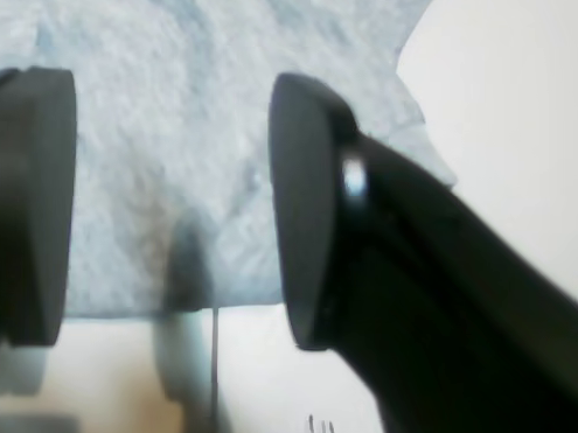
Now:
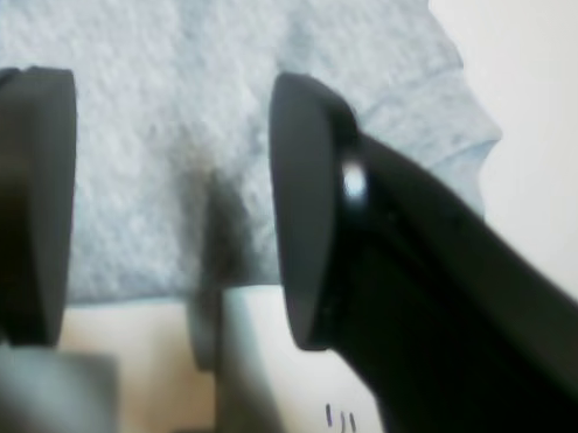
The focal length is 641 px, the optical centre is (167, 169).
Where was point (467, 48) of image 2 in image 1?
[428, 107]
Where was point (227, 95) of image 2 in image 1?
[226, 142]
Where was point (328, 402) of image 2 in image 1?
[311, 414]
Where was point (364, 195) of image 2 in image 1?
on the gripper
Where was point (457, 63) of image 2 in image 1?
[420, 119]
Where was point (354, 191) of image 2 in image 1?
on the gripper
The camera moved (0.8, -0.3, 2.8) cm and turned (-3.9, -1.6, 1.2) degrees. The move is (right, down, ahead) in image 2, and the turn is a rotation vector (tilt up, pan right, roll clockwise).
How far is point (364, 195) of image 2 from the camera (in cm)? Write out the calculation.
In image 1: it moves with the camera, so can't triangulate
Depth ≈ 8.2 cm
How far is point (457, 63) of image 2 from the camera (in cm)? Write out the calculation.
In image 1: (420, 119)
Lens distortion: small
Corrected for the turn = (420, 119) rotated by (3.9, 1.6, -1.2) degrees = (441, 68)
Parallax in x = 441 - 457 = -16 px
Pixels from centre = 441 - 167 = 274 px
Depth = (focal length × move right - pixels from centre × move ahead) / parallax = (641 × 0.8 - 274 × 2.8) / (-16) = (512.8 - 767.2) / (-16) = -254.4 / (-16) = 15.9 cm
